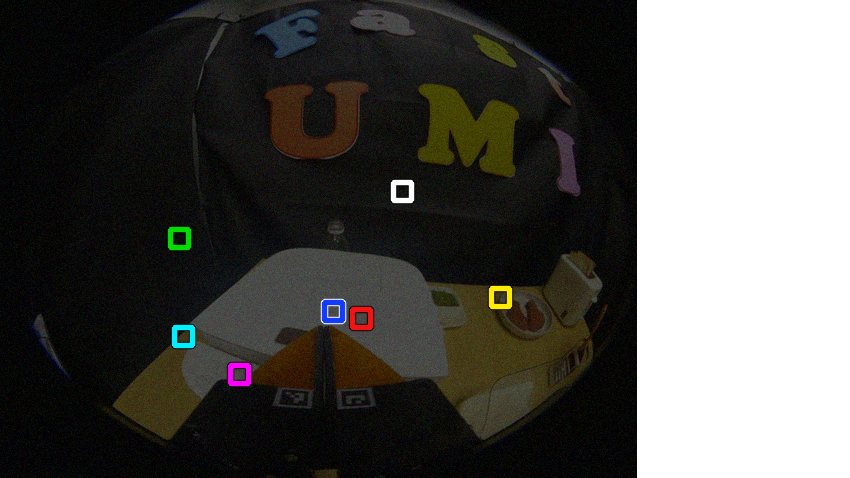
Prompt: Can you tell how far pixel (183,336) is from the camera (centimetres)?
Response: 33 centimetres

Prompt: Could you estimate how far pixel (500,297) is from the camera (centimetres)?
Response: 40 centimetres

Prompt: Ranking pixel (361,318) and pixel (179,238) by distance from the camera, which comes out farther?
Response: pixel (179,238)

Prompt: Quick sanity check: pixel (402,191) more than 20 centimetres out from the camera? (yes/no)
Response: yes

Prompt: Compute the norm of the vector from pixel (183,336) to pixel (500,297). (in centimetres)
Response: 79 centimetres

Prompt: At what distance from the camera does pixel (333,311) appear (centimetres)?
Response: 21 centimetres

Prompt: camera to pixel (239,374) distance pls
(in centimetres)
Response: 12 centimetres

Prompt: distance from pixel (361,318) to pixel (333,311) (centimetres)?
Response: 3 centimetres

